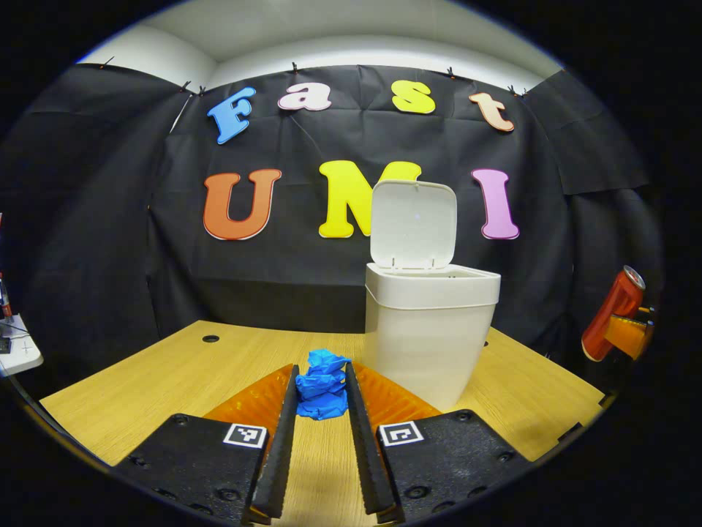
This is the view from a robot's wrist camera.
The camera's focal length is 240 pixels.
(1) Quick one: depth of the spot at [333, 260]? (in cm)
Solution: 72.6
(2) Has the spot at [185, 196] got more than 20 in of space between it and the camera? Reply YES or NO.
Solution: YES.
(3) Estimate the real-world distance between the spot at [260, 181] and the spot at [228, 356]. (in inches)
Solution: 25.4
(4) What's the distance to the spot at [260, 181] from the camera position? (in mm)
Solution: 721
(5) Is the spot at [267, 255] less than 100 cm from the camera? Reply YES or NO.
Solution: YES.
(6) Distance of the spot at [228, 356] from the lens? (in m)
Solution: 0.511
